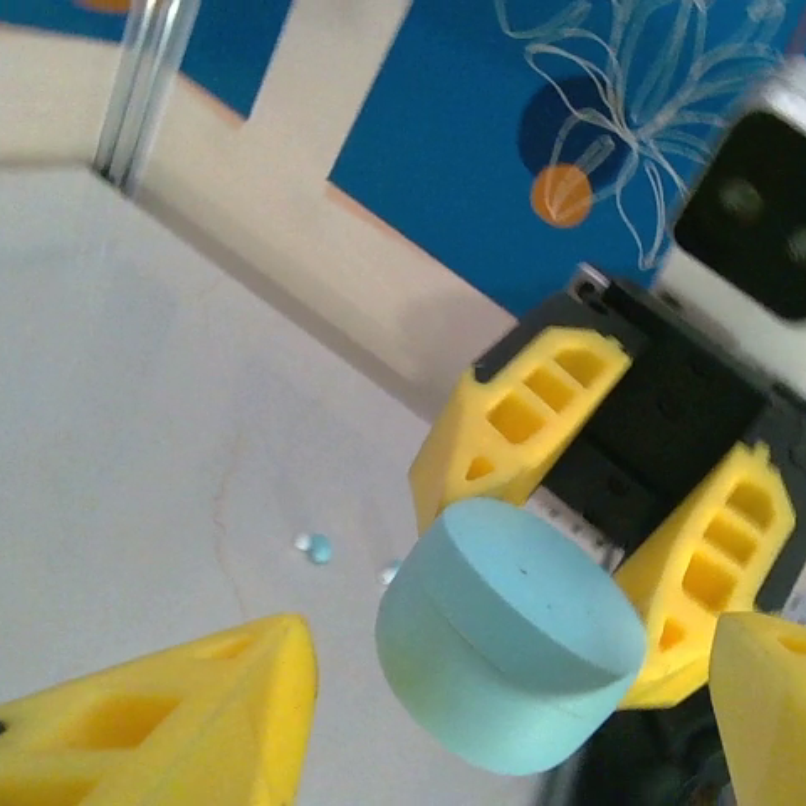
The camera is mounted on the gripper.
Determine whether the light-blue oval plastic charging case @ <511, 642> is narrower than 7 cm.
yep
What depth does the camera see the light-blue oval plastic charging case @ <511, 642> at, in cm?
Approximately 9.0 cm.
